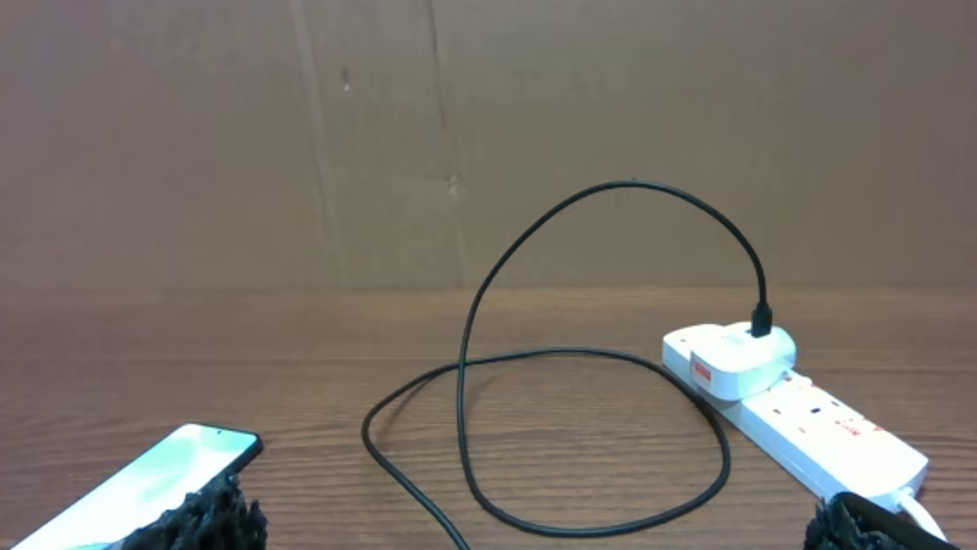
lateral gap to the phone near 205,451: Left: 9.5 in.
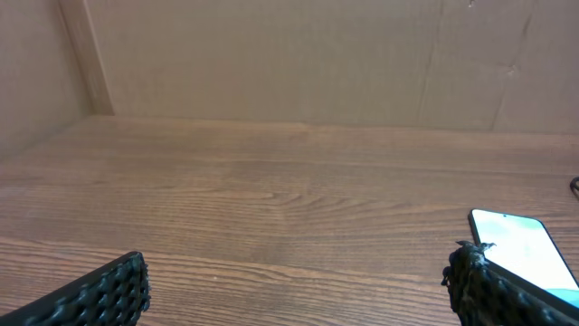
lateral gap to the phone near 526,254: Right: 9.6 in.
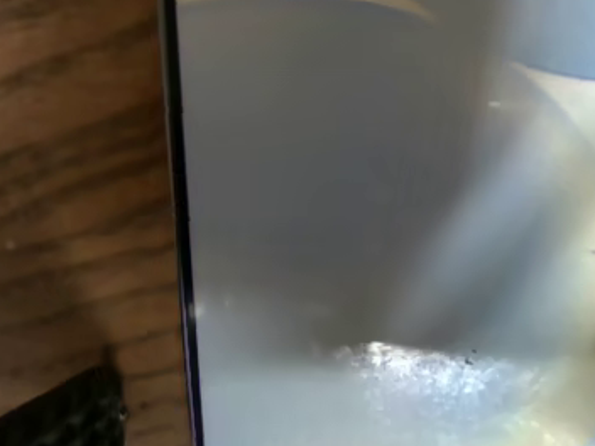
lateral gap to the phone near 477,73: Right: 0.6 in.
